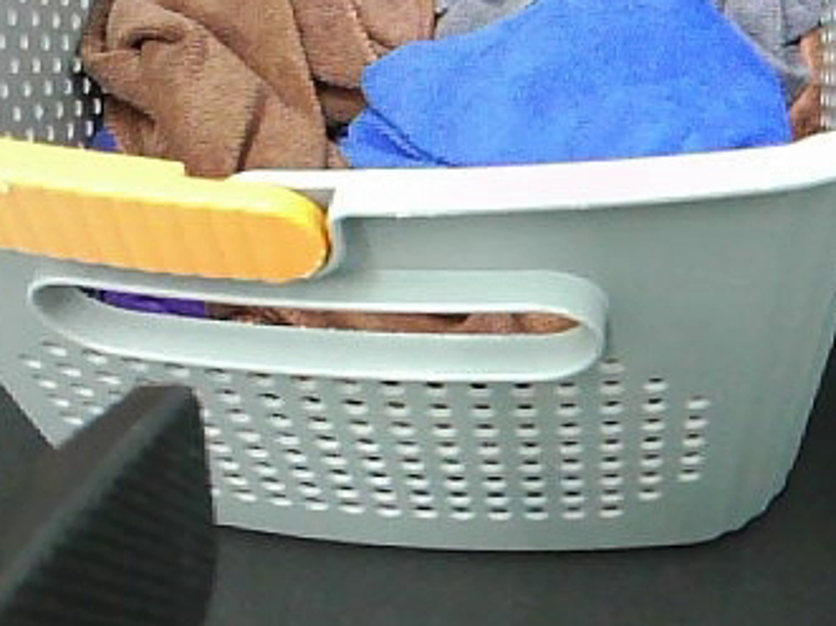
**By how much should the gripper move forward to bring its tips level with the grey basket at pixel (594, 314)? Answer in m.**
roughly 0.122 m

